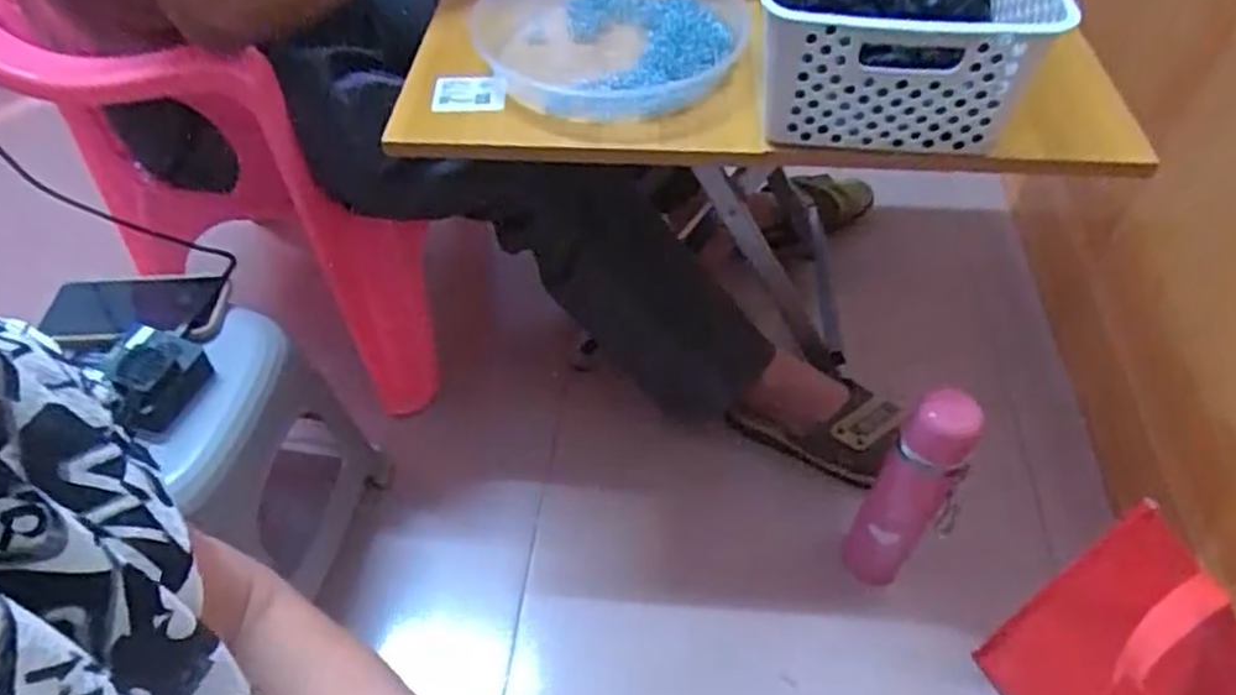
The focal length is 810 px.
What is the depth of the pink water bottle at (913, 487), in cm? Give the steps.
Opposite edges: (969, 395), (868, 584)
Actual size ≈ 21.4 cm
Apparent size = √((969 − 868)² + (584 − 395)²) = 214 px
Depth = focal length × actual size ÷ apparent size = 810 × 21.4 ÷ 214 = 81.0 cm
